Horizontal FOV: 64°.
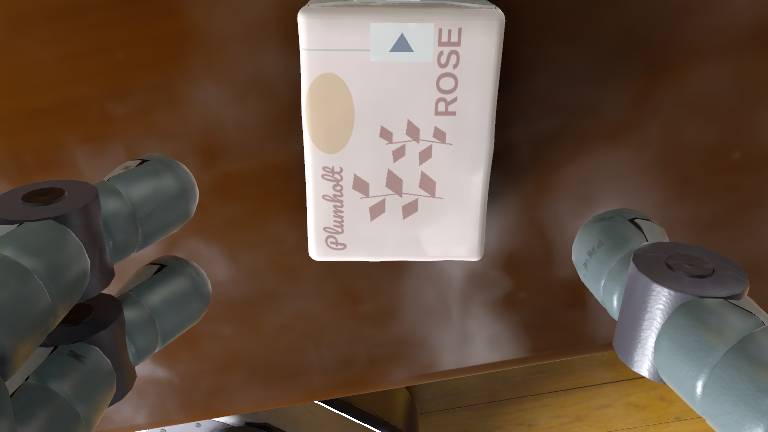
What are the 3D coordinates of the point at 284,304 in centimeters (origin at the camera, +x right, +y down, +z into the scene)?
(-3.5, 3.1, 21.5)

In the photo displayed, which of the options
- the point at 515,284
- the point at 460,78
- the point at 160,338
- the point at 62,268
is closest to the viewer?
the point at 62,268

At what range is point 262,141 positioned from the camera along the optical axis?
189 mm

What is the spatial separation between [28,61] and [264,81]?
0.222 feet

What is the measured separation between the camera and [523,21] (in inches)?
6.83

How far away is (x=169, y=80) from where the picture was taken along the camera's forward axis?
18.0 cm

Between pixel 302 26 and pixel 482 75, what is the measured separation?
4.7cm

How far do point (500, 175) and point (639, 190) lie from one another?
45 mm

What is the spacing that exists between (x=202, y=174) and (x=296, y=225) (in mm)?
34

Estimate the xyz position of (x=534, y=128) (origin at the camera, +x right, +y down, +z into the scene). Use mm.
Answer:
(46, -27, 187)

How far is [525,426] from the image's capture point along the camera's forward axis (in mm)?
1156

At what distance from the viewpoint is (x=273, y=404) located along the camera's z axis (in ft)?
0.77

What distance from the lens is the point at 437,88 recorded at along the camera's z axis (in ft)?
0.52

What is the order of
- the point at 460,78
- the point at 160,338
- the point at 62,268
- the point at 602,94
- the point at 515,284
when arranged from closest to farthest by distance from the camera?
1. the point at 62,268
2. the point at 160,338
3. the point at 460,78
4. the point at 602,94
5. the point at 515,284

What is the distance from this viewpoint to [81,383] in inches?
3.87

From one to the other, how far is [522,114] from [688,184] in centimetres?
6.0

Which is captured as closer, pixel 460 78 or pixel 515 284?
pixel 460 78

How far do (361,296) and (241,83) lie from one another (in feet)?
0.27

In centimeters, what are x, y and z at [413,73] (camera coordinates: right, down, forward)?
(0.7, -3.6, 15.6)

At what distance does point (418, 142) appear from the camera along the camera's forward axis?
164 mm

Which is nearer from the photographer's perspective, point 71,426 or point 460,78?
point 71,426

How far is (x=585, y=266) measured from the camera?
0.12 metres

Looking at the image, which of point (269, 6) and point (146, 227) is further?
point (269, 6)
